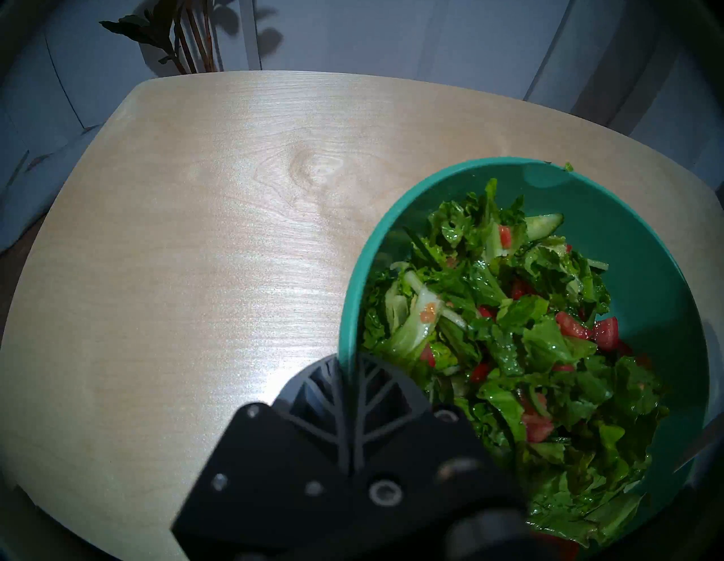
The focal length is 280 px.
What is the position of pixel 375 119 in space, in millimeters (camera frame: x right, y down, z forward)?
(21, -172, 285)

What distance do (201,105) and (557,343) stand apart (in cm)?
38.9

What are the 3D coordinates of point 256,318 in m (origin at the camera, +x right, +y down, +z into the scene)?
(-0.067, 0.027, 0.182)

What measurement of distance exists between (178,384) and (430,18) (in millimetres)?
1538

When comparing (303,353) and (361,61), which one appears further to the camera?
(361,61)

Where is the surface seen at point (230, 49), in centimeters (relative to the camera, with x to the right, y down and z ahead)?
(-53.0, -96.7, 98.5)

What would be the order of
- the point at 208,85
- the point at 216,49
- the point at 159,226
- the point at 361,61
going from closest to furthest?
the point at 159,226 < the point at 208,85 < the point at 216,49 < the point at 361,61

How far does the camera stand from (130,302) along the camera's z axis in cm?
17.9

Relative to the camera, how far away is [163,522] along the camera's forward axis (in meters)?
0.12

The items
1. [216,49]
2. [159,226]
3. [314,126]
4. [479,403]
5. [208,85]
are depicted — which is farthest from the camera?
[216,49]

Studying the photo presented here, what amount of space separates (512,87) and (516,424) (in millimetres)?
1550

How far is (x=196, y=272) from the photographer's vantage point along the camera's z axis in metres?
0.19

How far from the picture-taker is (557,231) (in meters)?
0.18

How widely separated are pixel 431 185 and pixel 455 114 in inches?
9.35

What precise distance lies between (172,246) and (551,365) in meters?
0.26

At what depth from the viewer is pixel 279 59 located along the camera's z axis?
3.965 ft

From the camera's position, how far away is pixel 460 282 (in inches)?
5.26

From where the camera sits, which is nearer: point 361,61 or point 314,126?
point 314,126

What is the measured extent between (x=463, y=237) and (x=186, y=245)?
19.7cm

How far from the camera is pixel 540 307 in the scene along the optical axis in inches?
4.98

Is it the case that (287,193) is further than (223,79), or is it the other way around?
(223,79)

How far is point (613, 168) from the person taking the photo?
0.30 meters

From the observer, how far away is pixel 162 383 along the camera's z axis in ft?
0.52
